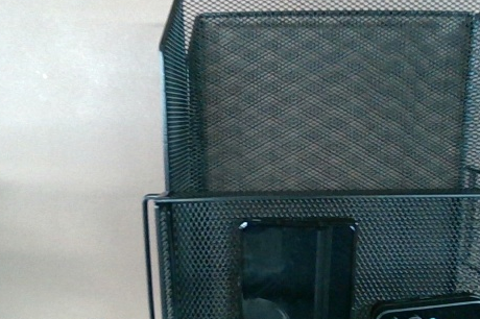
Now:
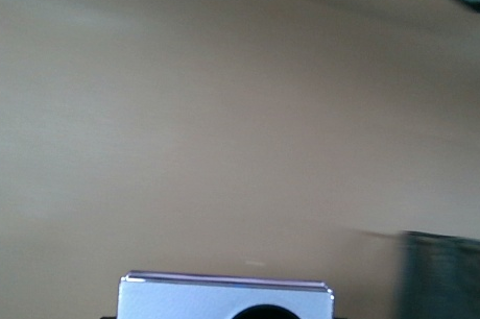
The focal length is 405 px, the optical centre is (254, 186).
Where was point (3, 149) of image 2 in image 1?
out of view
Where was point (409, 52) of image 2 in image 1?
out of view
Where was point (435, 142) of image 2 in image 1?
out of view
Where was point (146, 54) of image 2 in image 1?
out of view
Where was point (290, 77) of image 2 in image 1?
out of view
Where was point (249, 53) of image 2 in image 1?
out of view
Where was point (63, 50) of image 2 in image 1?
out of view
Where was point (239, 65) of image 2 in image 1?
out of view
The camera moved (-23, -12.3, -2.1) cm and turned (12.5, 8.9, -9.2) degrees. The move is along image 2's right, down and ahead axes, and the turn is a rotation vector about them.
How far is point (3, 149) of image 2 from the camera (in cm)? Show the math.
Match in image 1: out of view, so can't triangulate
Estimated depth ≈ 34.0 cm
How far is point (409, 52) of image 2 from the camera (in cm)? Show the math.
Match in image 1: out of view, so can't triangulate
Estimated depth ≈ 39.7 cm
